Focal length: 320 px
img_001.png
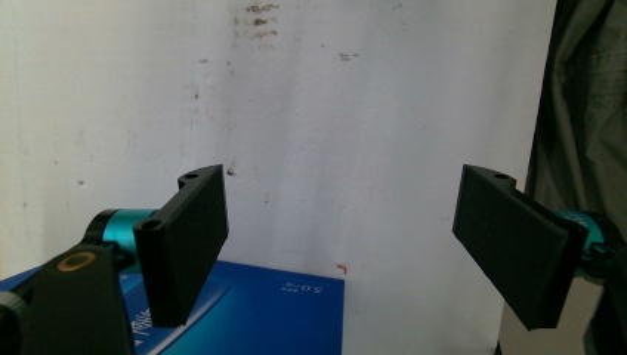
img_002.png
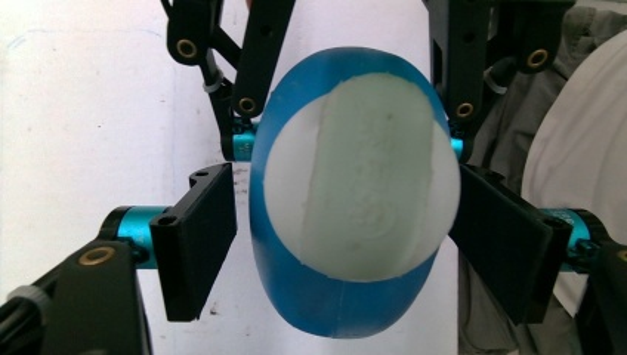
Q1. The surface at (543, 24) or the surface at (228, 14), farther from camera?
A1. surface at (228, 14)

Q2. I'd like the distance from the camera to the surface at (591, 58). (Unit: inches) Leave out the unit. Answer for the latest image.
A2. 12.4

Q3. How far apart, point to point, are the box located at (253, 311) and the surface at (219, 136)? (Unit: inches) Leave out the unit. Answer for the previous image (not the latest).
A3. 6.1

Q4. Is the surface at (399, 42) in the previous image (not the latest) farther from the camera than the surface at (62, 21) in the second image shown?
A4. no

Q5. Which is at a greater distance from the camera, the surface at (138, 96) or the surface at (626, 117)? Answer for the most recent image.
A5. surface at (138, 96)

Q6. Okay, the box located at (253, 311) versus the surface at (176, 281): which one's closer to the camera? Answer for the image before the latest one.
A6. surface at (176, 281)

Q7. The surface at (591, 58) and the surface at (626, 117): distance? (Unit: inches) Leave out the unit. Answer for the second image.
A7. 3.4

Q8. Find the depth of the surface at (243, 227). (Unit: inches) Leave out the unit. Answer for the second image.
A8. 13.2

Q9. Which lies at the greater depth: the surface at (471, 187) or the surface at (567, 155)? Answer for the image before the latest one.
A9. surface at (567, 155)

